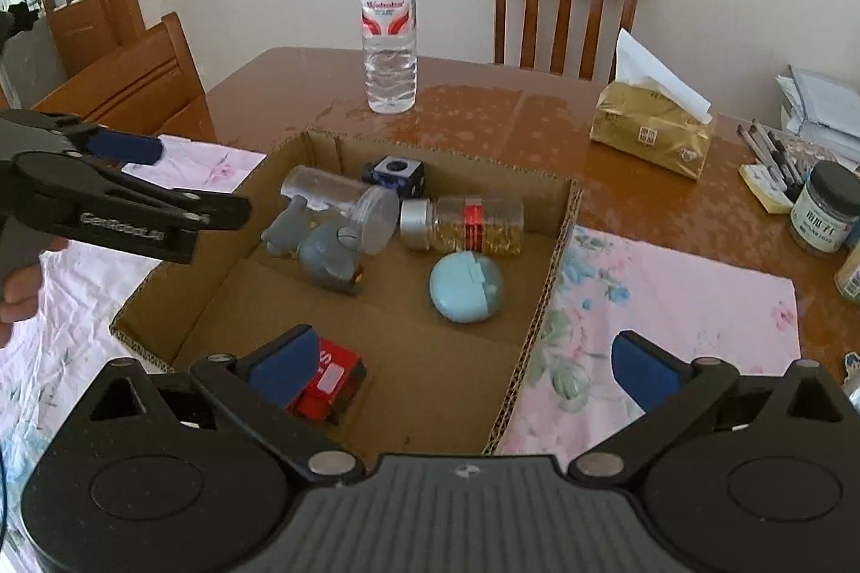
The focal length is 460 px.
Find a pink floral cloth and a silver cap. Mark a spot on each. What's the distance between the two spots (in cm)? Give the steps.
Pink floral cloth: pixel (694, 305), depth ~ 33.7 cm
Silver cap: pixel (416, 211), depth ~ 33.9 cm
Gap across the image ~ 23.7 cm
Depth gap = 33.9 - 33.7 = 0.2 cm
Total distance = sqrt(gap across the image**2 + depth gap**2) = sqrt(23.7**2 + 0.2**2) = 23.7 cm
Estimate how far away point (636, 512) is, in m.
0.05
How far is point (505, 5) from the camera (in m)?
1.11
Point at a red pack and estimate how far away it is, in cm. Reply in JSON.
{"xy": [341, 371], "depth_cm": 25.6}
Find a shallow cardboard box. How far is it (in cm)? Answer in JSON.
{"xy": [443, 393], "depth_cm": 27.6}
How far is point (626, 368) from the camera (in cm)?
12.1
